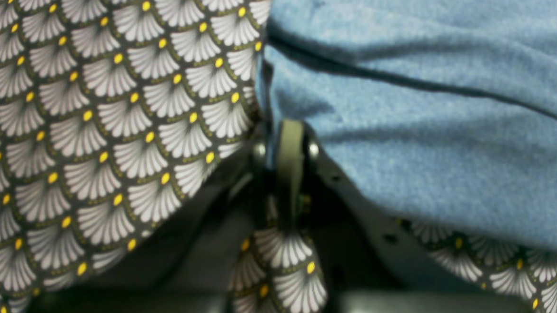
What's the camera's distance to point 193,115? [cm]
15.9 centimetres
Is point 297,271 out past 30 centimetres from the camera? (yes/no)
No
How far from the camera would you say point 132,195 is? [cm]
14.9 centimetres
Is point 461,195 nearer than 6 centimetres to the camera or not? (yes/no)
No
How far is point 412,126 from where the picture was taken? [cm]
14.3 centimetres
